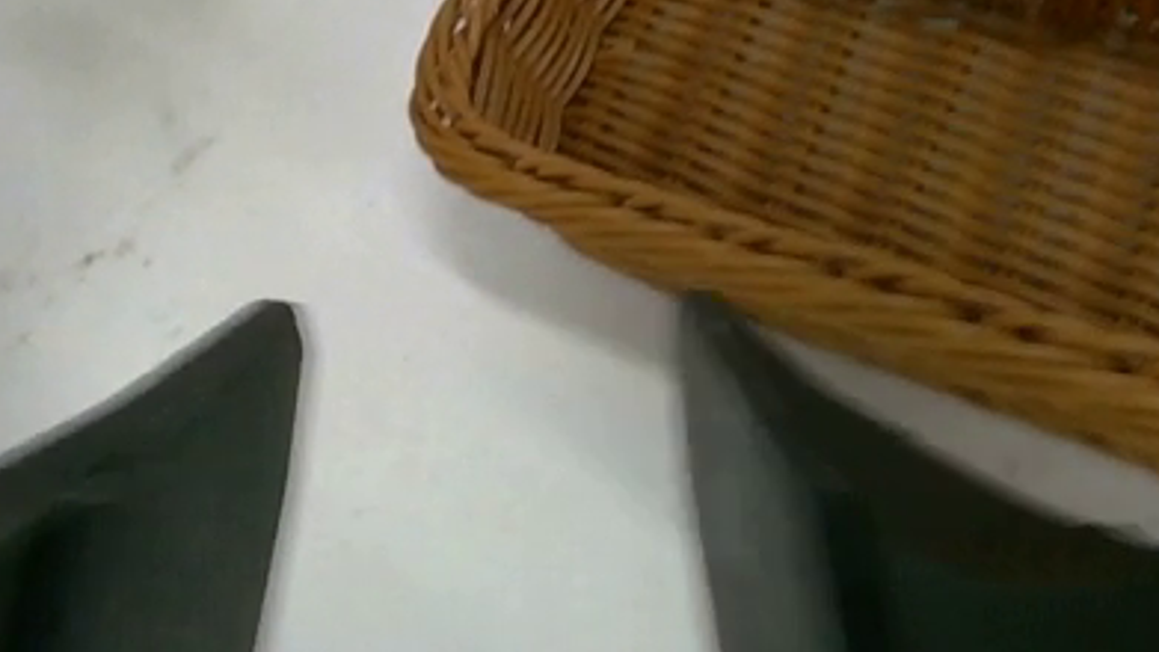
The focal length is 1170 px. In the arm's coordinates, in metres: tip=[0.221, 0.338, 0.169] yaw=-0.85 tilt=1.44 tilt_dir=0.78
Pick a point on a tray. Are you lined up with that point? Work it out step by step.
Tray: at (1065, 117)
Going straight down, the gripper lands at: (762, 567)
Error right in the image ≈ 0.086 m
Error up in the image ≈ 0.093 m
Image right, in the arm's axes = (cos(yaw), sin(yaw)) = (cos(-0.85), sin(-0.85)) = (0.660, -0.751)
Image up, in the arm's axes = (-sin(yaw), cos(yaw)) = (0.751, 0.660)
Move = error right × image right + error up × image up = 0.086 × (0.660, -0.751) + 0.093 × (0.751, 0.660) = (0.127, -0.003) m
New position = tip + move = (0.221, 0.338) + (0.127, -0.003) = (0.348, 0.335) m
Length of the move = √(0.127² + (-0.003)²) = 0.127 m
Lined up (within 0.02 m)? 0.127 ≥ 0.02, so no
